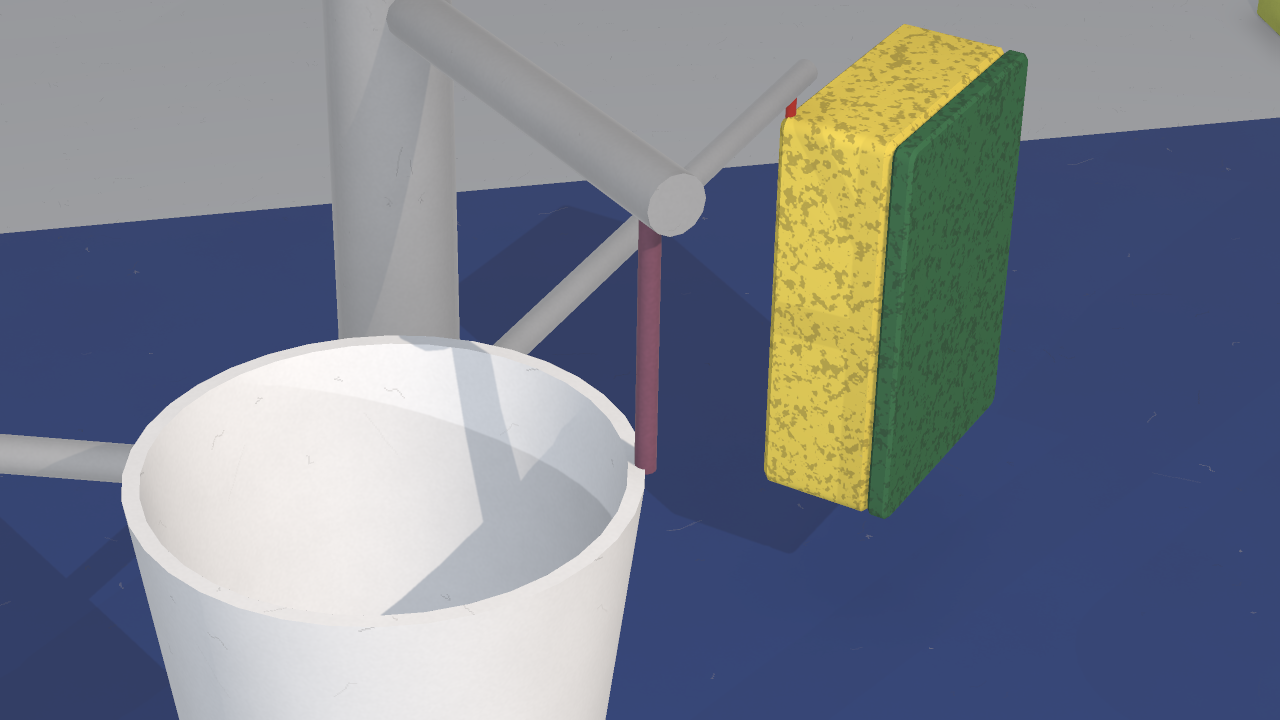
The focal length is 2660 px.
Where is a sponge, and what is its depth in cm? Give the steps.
Pixel: (891, 265)
Edges: (862, 510), (911, 25)
Size in pixels = √((911 − 862)² + (510 − 25)²) = 487 px
Real size ≈ 13.4 cm
Depth = focal length × real size / size in pixels = 2660 × 13.4 / 487 = 73.2 cm
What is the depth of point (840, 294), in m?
0.701
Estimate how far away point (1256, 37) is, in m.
2.787
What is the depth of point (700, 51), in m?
2.736
